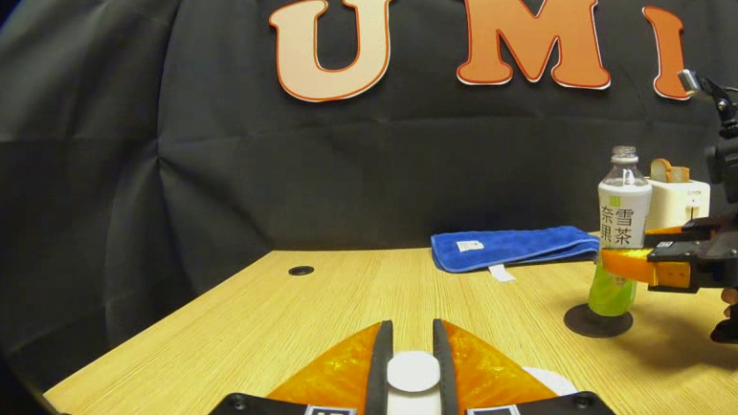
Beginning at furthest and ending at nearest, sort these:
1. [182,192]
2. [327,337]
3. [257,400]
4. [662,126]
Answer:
[182,192]
[662,126]
[327,337]
[257,400]

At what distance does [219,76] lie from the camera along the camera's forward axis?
0.649 meters

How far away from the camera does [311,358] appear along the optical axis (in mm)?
335

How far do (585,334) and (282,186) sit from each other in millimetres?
704

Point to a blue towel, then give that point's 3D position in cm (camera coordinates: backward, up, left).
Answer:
[514,246], at (-58.3, -9.5, -30.1)

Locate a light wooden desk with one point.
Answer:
(332, 305)

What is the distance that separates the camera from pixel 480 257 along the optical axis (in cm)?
59.1

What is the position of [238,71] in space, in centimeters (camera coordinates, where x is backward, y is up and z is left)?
(-64.8, 37.7, 33.8)

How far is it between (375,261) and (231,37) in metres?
0.743

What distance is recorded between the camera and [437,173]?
664mm

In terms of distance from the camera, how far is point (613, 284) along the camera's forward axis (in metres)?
0.260

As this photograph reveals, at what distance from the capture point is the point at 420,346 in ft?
1.134

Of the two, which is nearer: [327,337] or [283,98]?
[327,337]

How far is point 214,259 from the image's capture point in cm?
78.2

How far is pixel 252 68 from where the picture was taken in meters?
0.647

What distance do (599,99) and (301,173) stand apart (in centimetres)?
71.8

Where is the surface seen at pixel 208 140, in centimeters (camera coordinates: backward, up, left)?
(-69.1, 18.7, 41.7)

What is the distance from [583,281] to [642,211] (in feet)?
0.881

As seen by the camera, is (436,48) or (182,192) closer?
(436,48)
